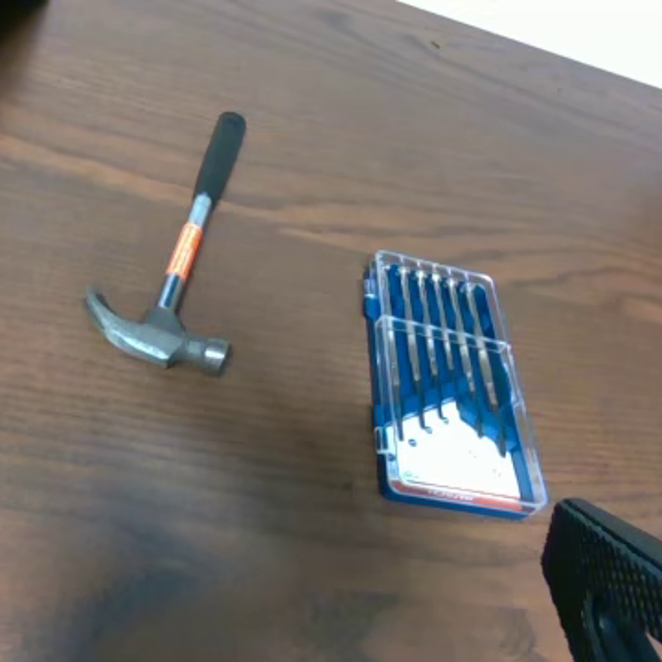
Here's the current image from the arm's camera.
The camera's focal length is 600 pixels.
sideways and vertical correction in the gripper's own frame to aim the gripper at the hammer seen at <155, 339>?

Move the gripper 4.3 centimetres to the left and 3.6 centimetres down.

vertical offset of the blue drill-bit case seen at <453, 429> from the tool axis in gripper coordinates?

Go 8.2 centimetres down.

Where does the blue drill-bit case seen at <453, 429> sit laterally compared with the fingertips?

Approximately 8.7 centimetres to the right.

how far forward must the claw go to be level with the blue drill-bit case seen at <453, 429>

Roughly 15.5 centimetres ahead of the tips.

